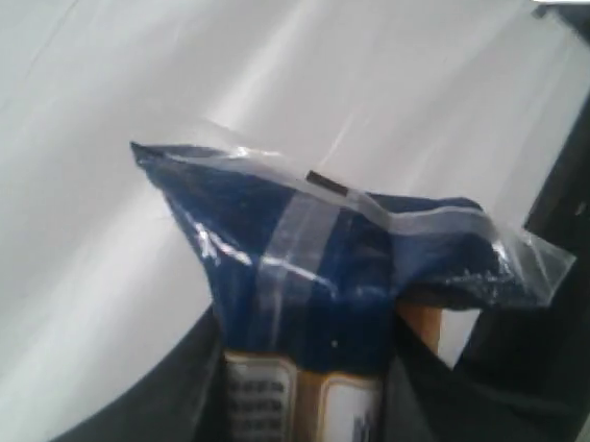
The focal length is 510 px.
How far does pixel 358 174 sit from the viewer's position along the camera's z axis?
26.40 inches

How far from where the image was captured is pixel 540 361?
7.346 ft

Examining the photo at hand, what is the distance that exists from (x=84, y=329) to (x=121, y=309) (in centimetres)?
4.4

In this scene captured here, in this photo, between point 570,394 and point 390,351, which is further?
point 570,394

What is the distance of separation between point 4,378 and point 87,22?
384mm

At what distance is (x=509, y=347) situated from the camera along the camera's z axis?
223.5 centimetres

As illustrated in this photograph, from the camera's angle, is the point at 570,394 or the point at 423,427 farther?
the point at 570,394

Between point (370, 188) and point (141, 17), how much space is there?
0.349m

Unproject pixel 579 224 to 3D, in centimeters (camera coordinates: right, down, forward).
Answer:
(99.3, 1.1, 181.6)

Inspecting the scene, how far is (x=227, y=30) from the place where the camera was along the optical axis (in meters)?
0.563

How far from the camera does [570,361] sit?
2140mm

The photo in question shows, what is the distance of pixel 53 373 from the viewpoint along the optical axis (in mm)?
583

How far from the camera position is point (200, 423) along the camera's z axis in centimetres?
7.5

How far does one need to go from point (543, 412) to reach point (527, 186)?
170.9cm

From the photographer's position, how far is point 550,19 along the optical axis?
72.6cm

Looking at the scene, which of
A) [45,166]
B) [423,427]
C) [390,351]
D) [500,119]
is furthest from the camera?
[500,119]

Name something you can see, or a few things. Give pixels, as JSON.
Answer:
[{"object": "long printed packet", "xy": [317, 246]}]

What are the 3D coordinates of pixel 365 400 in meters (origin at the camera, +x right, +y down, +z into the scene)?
(0.012, 0.031, 0.091)
